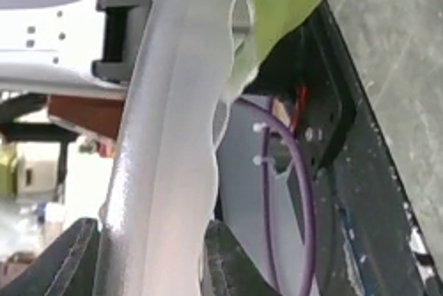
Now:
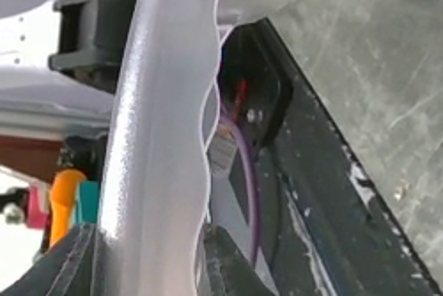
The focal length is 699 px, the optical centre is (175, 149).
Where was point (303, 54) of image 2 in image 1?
[369, 75]
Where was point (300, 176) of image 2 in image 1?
[358, 215]
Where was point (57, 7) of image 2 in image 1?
[101, 7]
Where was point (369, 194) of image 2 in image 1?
[428, 271]
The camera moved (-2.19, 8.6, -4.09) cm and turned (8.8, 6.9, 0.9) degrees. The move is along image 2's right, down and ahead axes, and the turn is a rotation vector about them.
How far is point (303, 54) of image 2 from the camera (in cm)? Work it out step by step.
Same point in image 1: (369, 75)
Lens distortion: small
With the camera's turn undone = (369, 75) rotated by (-8.8, -6.9, -0.9) degrees = (280, 181)
Disparity in y = 181 - 54 = 127 px
Pixels from centre = 181 - 149 = 32 px
Depth = (focal length * move down - pixels from centre * move ahead) / disparity = (699 * 8.6 - 32 * (-4.09)) / 127 = (6011.4 - (-130.88)) / 127 = 6142.28 / 127 = 48.4 cm
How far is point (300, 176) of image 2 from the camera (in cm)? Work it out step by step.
Same point in image 1: (358, 215)
Lens distortion: small
With the camera's turn undone = (358, 215) rotated by (-8.8, -6.9, -0.9) degrees = (276, 321)
Disparity in y = 321 - 176 = 145 px
Pixels from centre = 321 - 149 = 172 px
Depth = (focal length * move down - pixels from centre * move ahead) / disparity = (699 * 8.6 - 172 * (-4.09)) / 145 = (6011.4 - (-703.48)) / 145 = 6714.88 / 145 = 46.3 cm
